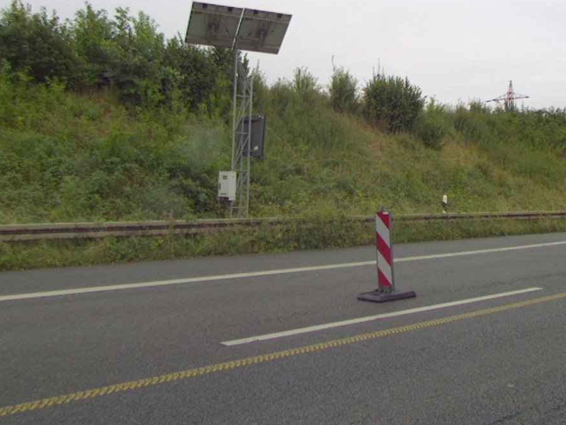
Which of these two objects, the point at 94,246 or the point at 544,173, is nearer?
the point at 94,246

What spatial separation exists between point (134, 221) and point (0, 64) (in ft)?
33.0

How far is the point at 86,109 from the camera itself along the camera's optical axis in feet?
69.7

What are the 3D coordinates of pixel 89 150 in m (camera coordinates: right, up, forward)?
(-5.55, 1.72, 18.31)

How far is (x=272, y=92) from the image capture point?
28.4 m

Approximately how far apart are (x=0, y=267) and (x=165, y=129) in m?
10.5

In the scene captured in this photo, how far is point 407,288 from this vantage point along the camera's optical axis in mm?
9547

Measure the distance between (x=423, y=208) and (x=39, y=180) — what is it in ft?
42.8

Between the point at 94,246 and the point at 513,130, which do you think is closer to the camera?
the point at 94,246

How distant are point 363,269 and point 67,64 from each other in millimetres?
15014

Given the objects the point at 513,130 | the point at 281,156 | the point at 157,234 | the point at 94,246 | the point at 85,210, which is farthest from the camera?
the point at 513,130

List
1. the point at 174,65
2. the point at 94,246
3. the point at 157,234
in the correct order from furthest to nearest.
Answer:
the point at 174,65 → the point at 157,234 → the point at 94,246

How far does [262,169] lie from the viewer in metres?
21.7

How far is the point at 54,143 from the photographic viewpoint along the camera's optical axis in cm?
1858

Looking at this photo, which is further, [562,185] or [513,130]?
[513,130]

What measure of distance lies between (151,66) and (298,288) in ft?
50.3

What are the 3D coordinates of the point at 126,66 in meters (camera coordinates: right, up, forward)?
(-5.69, 5.10, 23.00)

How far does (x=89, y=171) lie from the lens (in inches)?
705

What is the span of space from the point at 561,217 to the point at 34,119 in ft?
66.4

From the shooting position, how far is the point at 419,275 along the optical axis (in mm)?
10971

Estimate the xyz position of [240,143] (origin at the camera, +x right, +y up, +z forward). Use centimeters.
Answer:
(-118, 186, 1780)

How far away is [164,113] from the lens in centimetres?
2255

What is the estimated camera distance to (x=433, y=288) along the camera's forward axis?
9.62 meters
